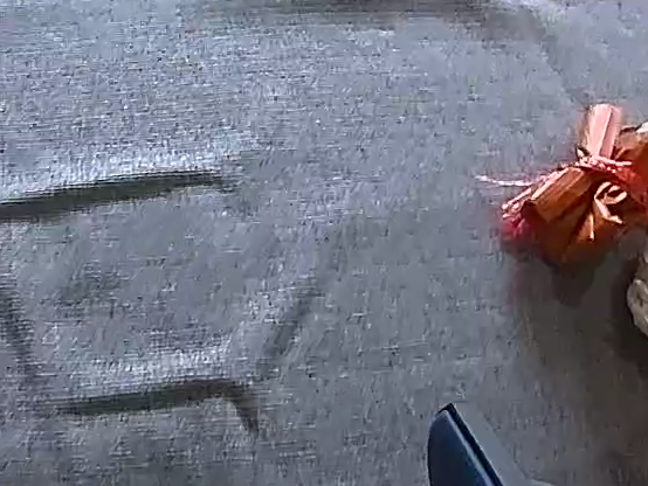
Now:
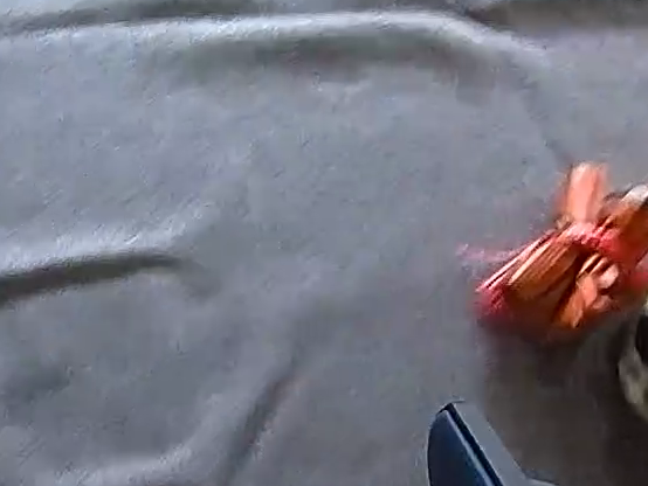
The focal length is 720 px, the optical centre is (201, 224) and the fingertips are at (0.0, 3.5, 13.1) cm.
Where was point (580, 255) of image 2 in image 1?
[595, 180]
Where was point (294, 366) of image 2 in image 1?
[328, 274]
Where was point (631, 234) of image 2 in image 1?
[643, 164]
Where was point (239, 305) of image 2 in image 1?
[277, 220]
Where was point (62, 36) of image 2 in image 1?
out of view
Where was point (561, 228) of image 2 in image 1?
[578, 158]
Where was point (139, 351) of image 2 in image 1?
[184, 258]
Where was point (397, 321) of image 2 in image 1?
[425, 237]
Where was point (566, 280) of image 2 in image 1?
[582, 204]
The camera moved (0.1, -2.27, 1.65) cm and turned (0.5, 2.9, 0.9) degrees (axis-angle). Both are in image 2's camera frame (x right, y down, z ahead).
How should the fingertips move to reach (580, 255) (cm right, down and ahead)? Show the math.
In image 1: (595, 180)
Lens distortion: too large to triangulate
Depth by eye ≈ 19.2 cm
Right of the camera ≈ 11.2 cm
Down from the camera ≈ 0.9 cm
From the fingertips = (right, down, depth) − fingertips = (11.2, 0.9, 19.2) − (0.0, 3.5, 13.1) = (11.2, -2.6, 6.1) cm
If I closed now, would that point be between the fingertips? no
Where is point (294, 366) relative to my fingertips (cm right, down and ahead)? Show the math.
In image 1: (328, 274)
Lens distortion: small
Corrected for the turn = (328, 274) rotated by (-0.5, -2.9, -0.9) degrees = (292, 278)
Parallax in y = 278 − 366 = -88 px
Pixels from centre = 278 − 224 = 54 px
Depth = (focal length × move down − pixels from centre × move ahead) ÷ parallax = (720 × (-2.27) − 54 × 1.65) ÷ (-88) = (-1634.4 − 89.1) ÷ (-88) = -1723.5 ÷ (-88) = 19.6 cm
Right of the camera = (x − centre x) × depth ÷ focal length = (294 − 201) × 19.6 ÷ 720 = 2.5 cm
Down from the camera = (y − centre y) × depth ÷ focal length = (366 − 224) × 19.6 ÷ 720 = 3.9 cm
From the fingertips = (right, down, depth) − fingertips = (2.5, 3.9, 19.6) − (0.0, 3.5, 13.1) = (2.5, 0.4, 6.5) cm
If I closed now, would that point be between the fingertips? no
